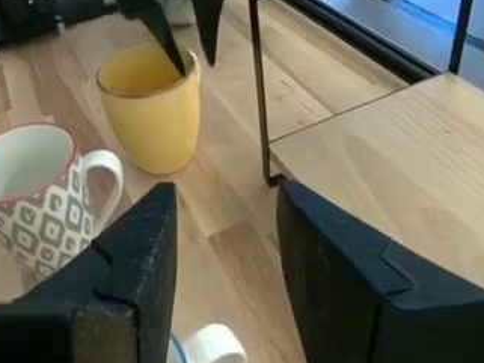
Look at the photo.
Operator: Hey, the gripper's getting a bit close to the yellow-lined mug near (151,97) — which way should it scoot sideways to back off?
Robot: Right.
Operator: If the yellow-lined mug were pushed to the pale handle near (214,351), would it move closer to the viewer or farther from the viewer?
Robot: Closer.
Operator: In image coordinates, must the yellow-lined mug move up or down to reach the pale handle?
Robot: Down.
